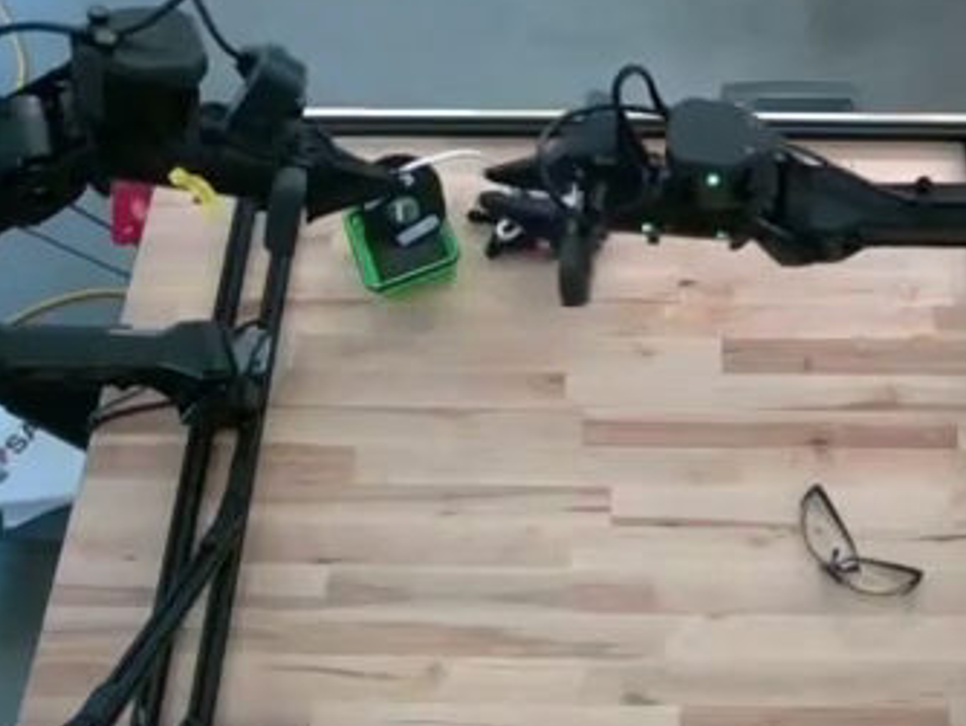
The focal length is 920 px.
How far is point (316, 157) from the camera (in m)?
0.667
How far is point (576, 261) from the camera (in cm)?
67.4
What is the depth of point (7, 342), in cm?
77.6
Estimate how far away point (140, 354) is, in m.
0.869
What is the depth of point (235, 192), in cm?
66.1
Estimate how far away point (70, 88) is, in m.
0.600
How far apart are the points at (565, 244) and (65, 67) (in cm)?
35.3
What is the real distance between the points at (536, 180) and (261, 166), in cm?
21.4
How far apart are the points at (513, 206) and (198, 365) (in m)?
0.390
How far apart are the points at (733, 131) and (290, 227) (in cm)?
30.8
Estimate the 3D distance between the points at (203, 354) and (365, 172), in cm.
34.2
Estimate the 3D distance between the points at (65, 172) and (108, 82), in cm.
6.6
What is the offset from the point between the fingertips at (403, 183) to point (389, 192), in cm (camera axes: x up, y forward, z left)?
-0.7, -0.8, 0.9
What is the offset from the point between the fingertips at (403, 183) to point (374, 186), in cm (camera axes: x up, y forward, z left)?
-0.4, -1.7, 1.8
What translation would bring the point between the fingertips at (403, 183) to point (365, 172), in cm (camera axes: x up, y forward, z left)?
0.6, -2.6, 2.2
